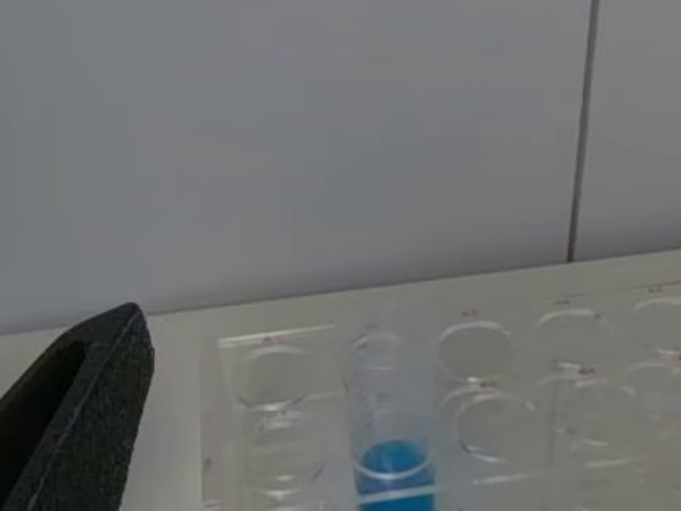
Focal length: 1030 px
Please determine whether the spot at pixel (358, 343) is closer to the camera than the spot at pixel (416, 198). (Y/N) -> Y
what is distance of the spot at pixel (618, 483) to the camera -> 0.384 meters
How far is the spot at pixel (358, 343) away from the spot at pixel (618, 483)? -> 0.115 meters
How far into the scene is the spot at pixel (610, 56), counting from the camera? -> 0.453 meters
